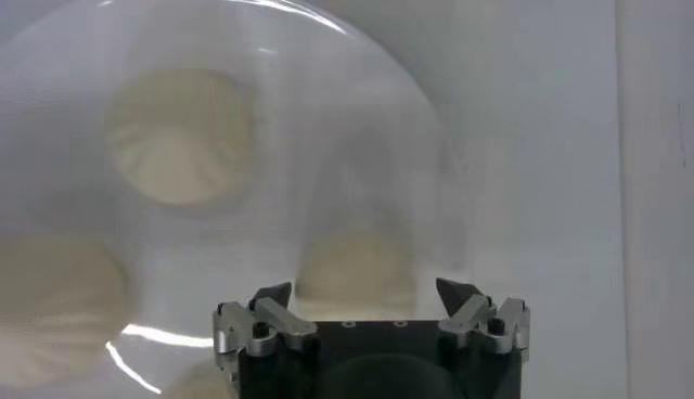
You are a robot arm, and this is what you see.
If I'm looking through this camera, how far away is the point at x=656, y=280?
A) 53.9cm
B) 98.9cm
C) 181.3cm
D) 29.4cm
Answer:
D
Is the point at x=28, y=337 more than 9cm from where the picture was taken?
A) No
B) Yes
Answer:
B
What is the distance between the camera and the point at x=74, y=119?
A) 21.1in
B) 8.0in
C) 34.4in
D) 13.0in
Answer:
B
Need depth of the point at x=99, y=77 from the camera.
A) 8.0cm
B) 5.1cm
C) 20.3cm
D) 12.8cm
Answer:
C
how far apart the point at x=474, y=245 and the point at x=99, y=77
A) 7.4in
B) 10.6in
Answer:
B
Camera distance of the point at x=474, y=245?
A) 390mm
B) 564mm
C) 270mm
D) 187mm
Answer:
C
